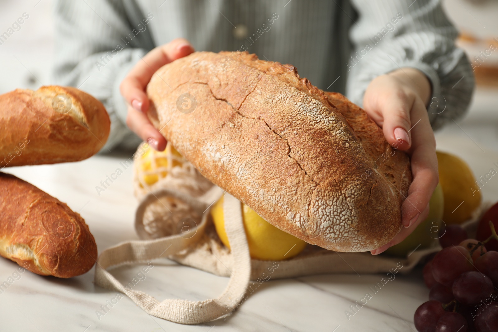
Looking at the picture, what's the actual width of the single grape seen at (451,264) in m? Something like 0.023 meters.
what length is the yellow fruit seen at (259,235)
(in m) I'd say 0.083 meters.
